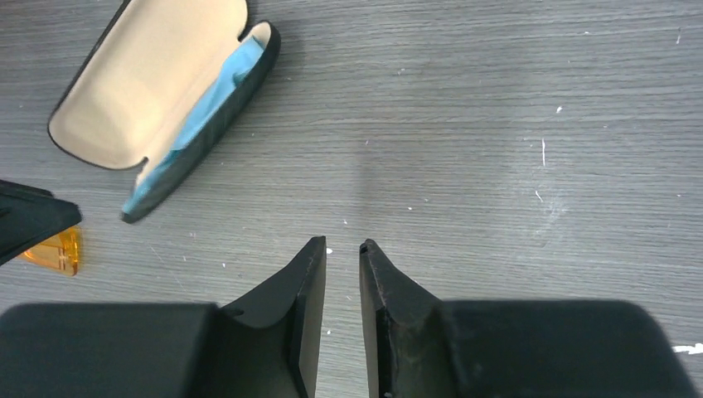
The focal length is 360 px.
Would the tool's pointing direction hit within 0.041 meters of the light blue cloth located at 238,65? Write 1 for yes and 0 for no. 0
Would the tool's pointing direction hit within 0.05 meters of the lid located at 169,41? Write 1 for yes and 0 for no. 0
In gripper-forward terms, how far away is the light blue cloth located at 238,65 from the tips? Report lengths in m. Something like 0.104 meters.
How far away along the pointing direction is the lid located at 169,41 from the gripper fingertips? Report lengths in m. 0.151 meters forward.
